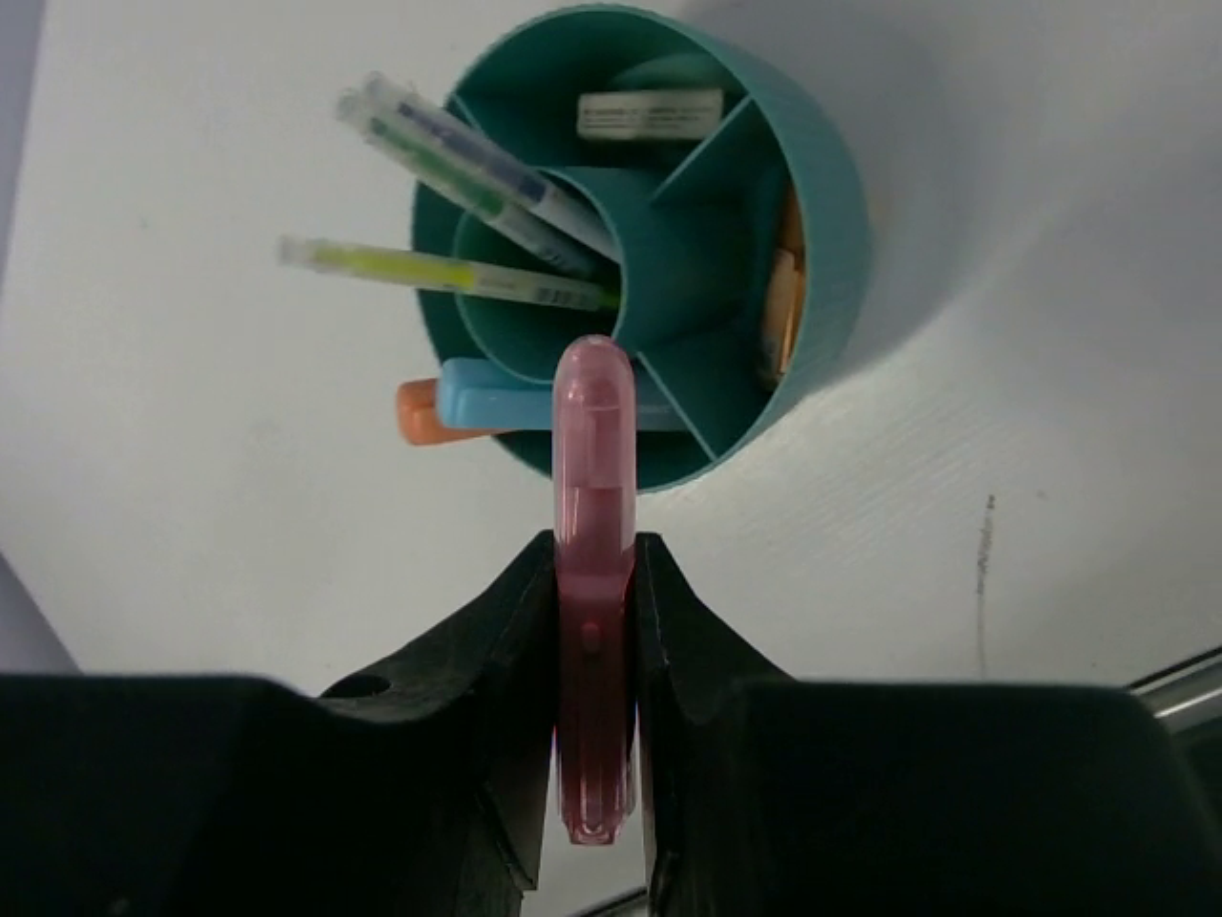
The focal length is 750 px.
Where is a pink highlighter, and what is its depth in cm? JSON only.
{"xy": [592, 459], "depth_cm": 11.4}
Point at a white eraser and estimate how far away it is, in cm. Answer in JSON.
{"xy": [650, 115], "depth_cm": 24.7}
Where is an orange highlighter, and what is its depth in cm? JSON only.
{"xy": [421, 409], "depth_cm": 25.0}
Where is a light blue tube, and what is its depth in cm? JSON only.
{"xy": [501, 402], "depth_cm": 23.5}
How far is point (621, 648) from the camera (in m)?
0.117
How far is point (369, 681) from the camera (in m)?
0.076
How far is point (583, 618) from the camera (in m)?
0.117
